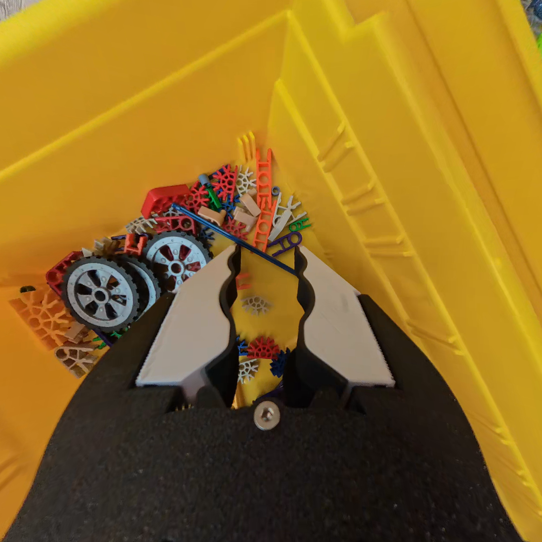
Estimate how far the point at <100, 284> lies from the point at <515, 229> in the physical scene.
roughly 199 mm
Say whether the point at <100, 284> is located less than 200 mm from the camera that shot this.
yep
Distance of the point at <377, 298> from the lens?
About 130 mm.
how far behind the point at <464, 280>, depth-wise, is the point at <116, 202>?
The gap is 45 mm.
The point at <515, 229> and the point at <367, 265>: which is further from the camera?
The point at <367, 265> sits farther back.
